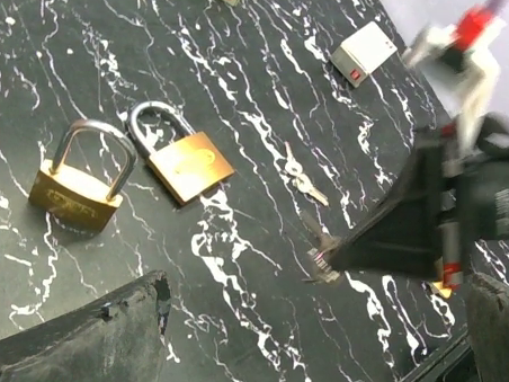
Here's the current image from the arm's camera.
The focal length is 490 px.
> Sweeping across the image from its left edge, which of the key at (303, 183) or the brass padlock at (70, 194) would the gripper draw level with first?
the brass padlock
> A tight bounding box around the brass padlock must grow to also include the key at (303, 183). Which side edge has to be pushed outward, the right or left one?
right
